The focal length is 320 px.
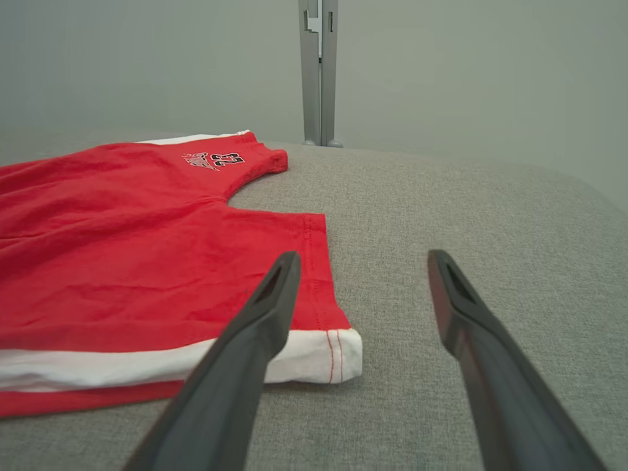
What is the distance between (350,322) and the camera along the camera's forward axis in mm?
202

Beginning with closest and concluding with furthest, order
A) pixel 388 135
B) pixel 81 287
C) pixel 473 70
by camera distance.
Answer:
pixel 81 287 < pixel 473 70 < pixel 388 135

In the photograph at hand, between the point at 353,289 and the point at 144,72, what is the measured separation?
75.1 cm

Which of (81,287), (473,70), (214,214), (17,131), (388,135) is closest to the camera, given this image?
(81,287)

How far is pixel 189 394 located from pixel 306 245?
0.602 feet

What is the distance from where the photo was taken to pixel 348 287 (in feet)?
0.733

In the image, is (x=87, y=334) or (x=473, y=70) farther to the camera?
(x=473, y=70)

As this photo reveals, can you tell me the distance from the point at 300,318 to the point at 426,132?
0.636m

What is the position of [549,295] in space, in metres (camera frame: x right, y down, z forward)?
(0.173, 0.044, 0.218)

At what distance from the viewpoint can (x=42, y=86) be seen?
0.795 metres

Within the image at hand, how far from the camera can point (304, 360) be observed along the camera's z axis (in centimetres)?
16.1

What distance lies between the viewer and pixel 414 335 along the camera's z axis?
195mm

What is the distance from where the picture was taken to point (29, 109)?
0.840 m

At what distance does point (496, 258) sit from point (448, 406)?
0.134 m

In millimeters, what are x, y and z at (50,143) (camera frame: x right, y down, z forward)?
(-325, -114, 426)

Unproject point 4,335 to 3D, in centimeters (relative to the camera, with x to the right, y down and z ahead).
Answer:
(-16.5, 5.3, 18.3)

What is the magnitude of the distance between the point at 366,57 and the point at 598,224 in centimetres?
52.2

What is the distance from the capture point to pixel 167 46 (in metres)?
0.686

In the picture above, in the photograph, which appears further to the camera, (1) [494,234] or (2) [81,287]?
(1) [494,234]

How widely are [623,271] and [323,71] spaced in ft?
2.012

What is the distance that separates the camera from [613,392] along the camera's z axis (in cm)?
16.2

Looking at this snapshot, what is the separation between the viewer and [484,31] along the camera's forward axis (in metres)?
0.562
